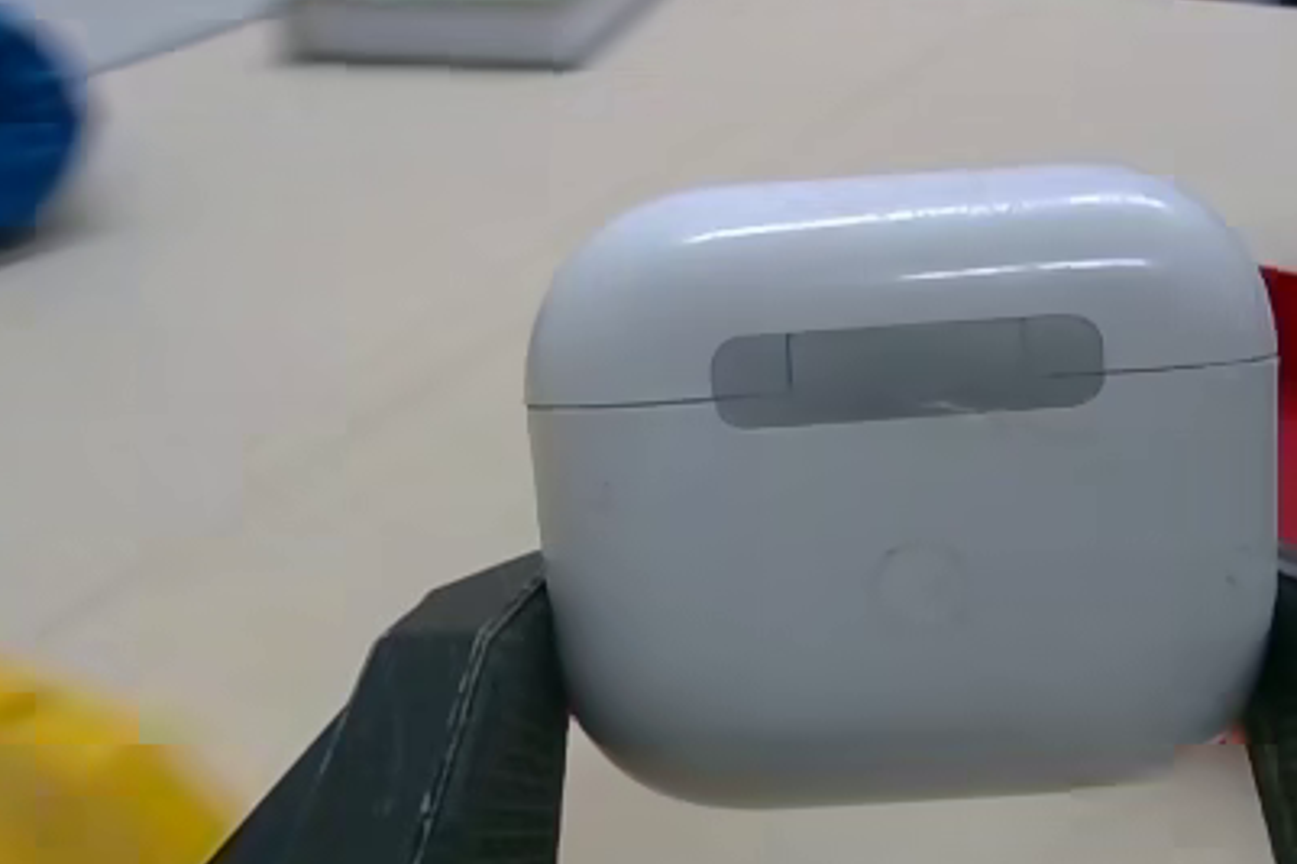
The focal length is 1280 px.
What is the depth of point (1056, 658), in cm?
8.7
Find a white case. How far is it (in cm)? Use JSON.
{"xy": [907, 454], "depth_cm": 8.5}
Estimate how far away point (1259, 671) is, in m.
0.090
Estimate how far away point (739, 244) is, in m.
0.086
